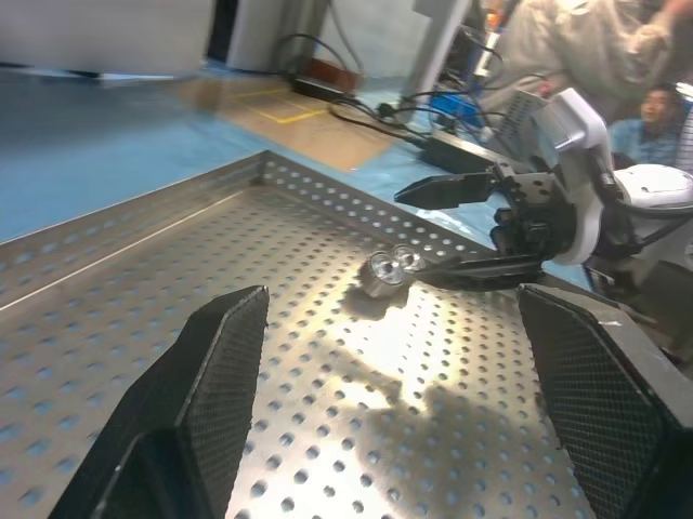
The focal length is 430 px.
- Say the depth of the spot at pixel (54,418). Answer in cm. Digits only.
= 18.2
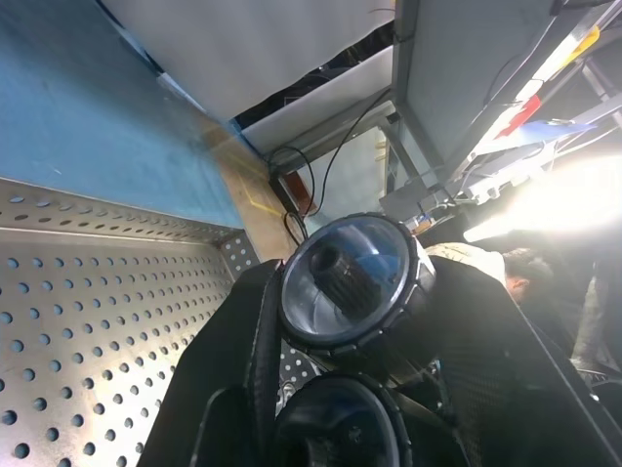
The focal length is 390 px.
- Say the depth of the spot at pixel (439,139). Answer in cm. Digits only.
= 84.4
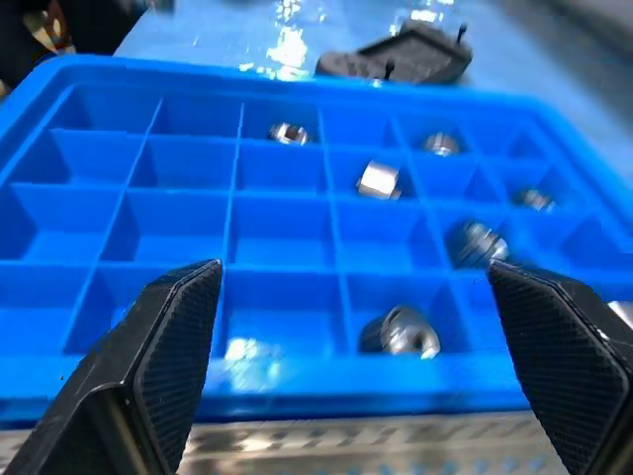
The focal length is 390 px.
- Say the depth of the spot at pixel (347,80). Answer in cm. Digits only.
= 27.5
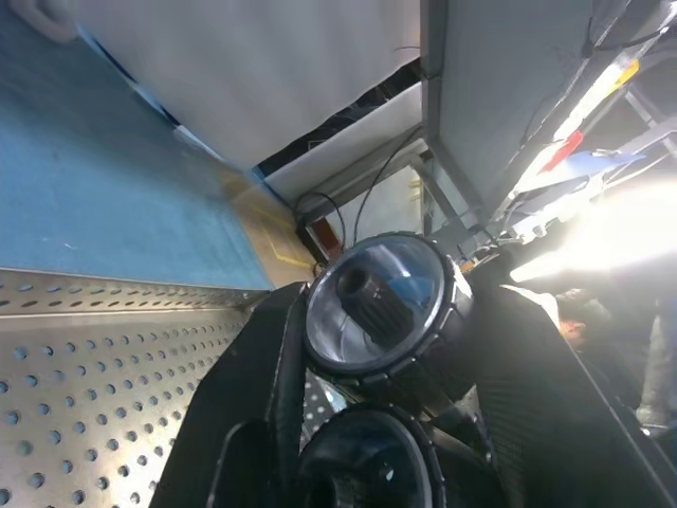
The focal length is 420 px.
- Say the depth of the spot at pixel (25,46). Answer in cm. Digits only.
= 34.9
